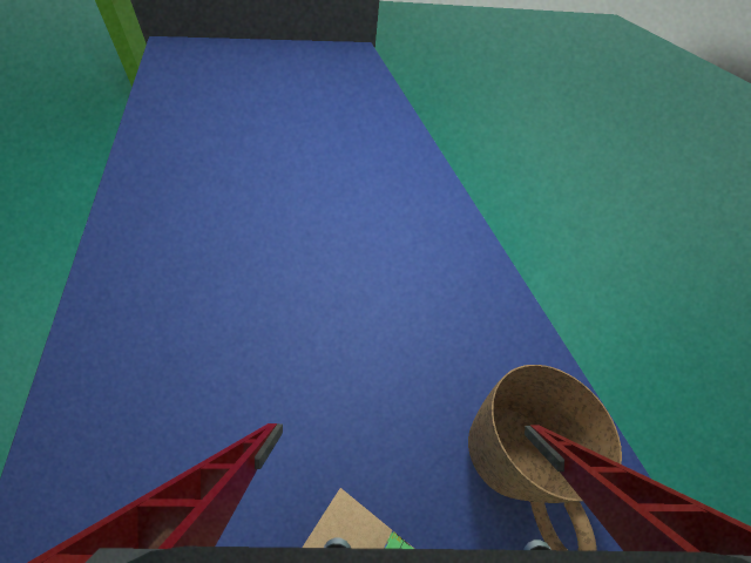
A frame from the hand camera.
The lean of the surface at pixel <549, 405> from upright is 7°.
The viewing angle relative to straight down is 38°.
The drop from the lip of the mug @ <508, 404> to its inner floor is 7.6 centimeters.
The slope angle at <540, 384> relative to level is 85°.
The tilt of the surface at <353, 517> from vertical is 90°.
